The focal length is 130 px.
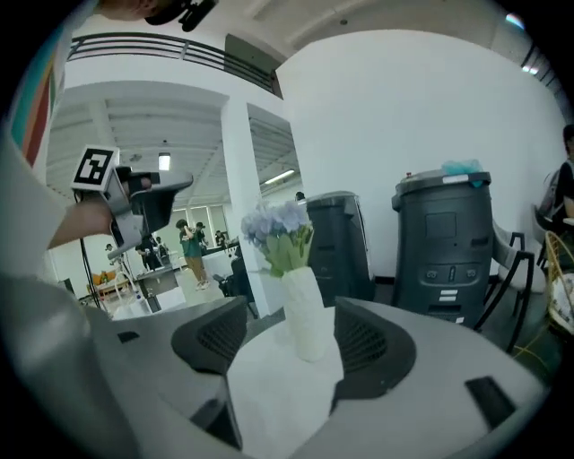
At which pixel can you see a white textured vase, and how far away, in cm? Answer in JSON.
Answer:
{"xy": [305, 309], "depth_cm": 19.0}

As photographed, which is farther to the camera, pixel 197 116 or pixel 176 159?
pixel 176 159

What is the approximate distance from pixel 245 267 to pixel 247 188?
84.7 cm

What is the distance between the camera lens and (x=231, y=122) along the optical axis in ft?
3.496

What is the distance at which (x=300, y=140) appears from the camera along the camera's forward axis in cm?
170.1

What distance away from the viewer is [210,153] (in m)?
2.404

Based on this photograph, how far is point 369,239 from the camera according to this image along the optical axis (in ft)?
4.585

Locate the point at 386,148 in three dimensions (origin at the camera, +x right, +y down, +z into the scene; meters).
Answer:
(0.993, -0.825, 1.078)

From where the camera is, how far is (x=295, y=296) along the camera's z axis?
194mm

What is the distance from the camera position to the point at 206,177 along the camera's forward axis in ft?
10.143

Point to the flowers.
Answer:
(279, 229)

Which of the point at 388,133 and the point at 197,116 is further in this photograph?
the point at 197,116

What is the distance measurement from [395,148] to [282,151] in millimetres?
2683

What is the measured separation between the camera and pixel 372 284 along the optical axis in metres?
1.131

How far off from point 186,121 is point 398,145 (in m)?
2.675

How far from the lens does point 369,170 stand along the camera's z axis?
1.253m

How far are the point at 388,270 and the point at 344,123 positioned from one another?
1759 millimetres

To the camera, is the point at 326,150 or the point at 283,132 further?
the point at 283,132

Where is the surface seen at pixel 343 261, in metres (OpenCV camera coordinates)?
(0.374, 0.213, 0.860)
